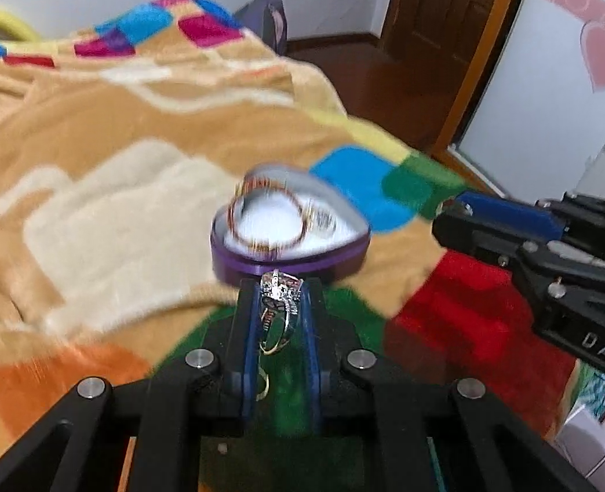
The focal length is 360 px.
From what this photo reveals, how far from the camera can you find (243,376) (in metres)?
0.08

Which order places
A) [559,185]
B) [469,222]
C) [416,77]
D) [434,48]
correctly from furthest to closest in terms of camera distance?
[416,77] > [434,48] > [559,185] > [469,222]

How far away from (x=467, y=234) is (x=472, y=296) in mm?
109

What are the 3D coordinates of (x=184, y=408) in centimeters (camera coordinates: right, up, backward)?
(-2.3, -3.4, -6.5)

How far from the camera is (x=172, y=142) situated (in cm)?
29.8

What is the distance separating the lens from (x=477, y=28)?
1.39m

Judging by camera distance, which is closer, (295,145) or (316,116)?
(295,145)

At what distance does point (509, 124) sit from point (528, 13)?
38.7 cm

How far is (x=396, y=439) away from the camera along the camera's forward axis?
0.190 ft

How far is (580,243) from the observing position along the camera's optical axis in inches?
5.49

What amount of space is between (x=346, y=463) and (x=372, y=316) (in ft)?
0.31

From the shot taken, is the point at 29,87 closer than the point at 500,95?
Yes

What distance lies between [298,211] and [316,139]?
11.2 cm

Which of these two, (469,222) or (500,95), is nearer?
(469,222)

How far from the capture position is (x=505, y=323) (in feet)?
0.74

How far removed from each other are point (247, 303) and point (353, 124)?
31.2 cm

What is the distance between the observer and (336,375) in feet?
0.26

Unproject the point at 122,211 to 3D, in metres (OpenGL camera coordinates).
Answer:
(-0.139, 0.024, -0.249)

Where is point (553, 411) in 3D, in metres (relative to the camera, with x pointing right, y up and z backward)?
(0.173, -0.121, -0.181)

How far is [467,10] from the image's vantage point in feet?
4.51

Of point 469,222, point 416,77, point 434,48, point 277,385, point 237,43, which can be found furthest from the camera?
point 416,77

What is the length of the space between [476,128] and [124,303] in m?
1.27

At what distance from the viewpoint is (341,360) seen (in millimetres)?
83
